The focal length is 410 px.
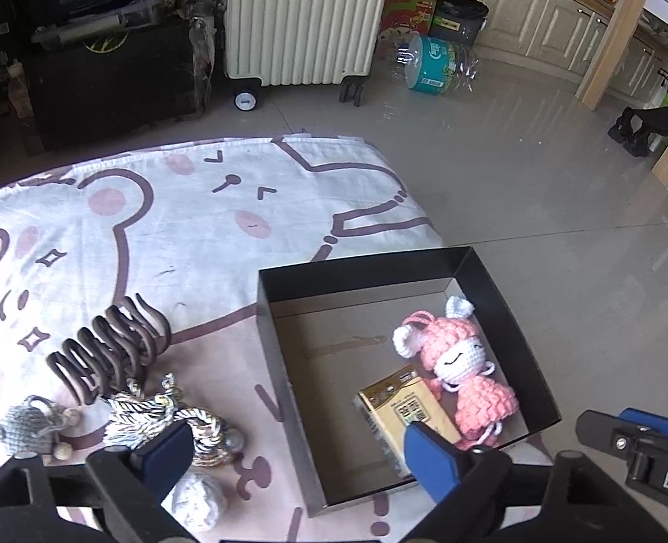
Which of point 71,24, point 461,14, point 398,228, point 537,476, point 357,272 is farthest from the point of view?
point 461,14

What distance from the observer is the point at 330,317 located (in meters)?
0.367

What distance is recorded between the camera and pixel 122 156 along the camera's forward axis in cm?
45.7

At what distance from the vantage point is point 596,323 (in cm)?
69.1

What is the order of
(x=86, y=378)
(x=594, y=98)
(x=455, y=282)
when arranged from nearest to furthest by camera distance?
1. (x=86, y=378)
2. (x=455, y=282)
3. (x=594, y=98)

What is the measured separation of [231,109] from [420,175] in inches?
17.79

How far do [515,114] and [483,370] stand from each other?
3.793ft

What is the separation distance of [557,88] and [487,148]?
1.006 m

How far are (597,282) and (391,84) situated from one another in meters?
0.768

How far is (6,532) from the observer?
0.044m

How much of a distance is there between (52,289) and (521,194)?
3.045ft

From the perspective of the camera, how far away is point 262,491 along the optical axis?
264 millimetres

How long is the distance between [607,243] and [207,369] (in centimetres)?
97.6

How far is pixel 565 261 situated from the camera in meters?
0.780

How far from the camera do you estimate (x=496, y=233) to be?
77.7 cm

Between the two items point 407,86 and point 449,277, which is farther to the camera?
point 407,86

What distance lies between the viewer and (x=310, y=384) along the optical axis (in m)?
0.324

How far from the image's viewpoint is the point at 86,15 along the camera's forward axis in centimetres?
61.6

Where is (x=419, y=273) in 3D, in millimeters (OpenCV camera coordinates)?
(79, 0, 375)

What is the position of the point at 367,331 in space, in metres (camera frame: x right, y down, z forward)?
(0.030, 0.053, 0.366)

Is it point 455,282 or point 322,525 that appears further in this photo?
point 455,282

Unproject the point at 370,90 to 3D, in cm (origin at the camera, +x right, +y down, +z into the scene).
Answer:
(10.7, -50.4, 106.9)
